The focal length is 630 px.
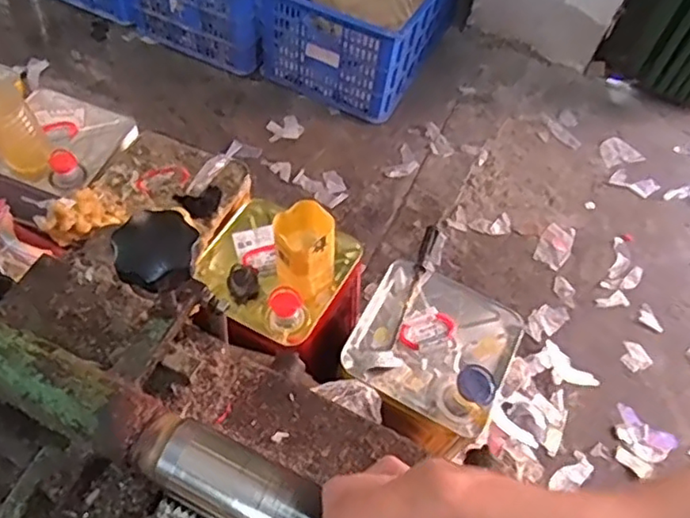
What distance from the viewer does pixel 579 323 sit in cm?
151.1

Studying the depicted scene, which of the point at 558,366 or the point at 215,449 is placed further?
the point at 558,366

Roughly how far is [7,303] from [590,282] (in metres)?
1.444

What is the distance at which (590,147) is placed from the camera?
1.840m

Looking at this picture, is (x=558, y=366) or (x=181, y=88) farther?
(x=181, y=88)

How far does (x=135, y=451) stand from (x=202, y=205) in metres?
0.836

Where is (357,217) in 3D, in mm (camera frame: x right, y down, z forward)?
(31, -105, 1598)

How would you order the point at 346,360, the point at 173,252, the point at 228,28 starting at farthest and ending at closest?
the point at 228,28 → the point at 346,360 → the point at 173,252

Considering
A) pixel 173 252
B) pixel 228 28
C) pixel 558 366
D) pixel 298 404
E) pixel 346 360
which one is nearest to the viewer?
pixel 173 252

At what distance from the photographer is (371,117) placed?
1.757 metres

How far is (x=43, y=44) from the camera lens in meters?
1.821

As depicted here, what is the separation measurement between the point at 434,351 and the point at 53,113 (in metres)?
0.890

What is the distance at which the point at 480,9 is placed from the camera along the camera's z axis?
6.307 feet

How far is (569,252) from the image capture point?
1609 mm

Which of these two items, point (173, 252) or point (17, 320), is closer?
point (173, 252)

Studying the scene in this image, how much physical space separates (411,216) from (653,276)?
62.6 cm

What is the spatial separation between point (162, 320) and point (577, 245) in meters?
1.465

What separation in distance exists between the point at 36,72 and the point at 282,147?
747 millimetres

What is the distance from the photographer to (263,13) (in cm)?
162.8

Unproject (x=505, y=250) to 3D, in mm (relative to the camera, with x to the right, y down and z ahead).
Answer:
(399, -22, 1594)

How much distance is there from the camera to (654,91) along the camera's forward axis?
2.020m

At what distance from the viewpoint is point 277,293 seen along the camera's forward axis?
0.981 meters

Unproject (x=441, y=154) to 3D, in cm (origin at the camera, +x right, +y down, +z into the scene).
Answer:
(26.3, -28.6, 173.4)
